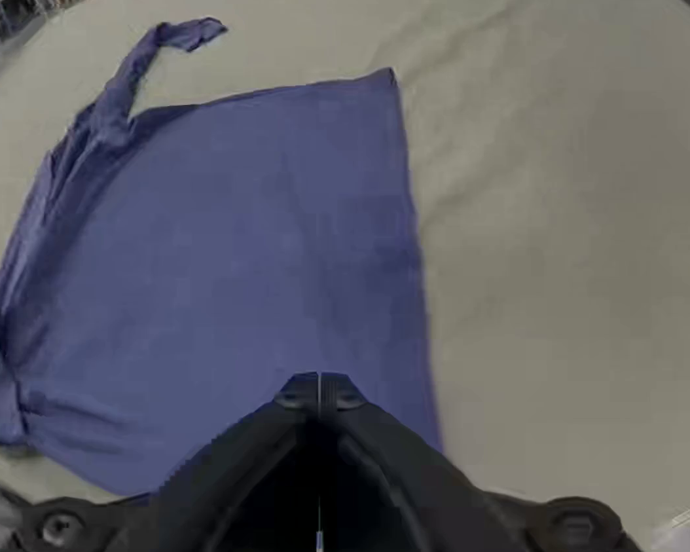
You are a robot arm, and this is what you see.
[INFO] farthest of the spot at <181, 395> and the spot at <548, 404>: The spot at <181, 395>.
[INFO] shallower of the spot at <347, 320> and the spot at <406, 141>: The spot at <347, 320>.
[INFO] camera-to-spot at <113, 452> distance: 24.4 cm.
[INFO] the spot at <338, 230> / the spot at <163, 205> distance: 18.7 cm.
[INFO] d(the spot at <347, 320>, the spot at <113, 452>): 21.9 cm.
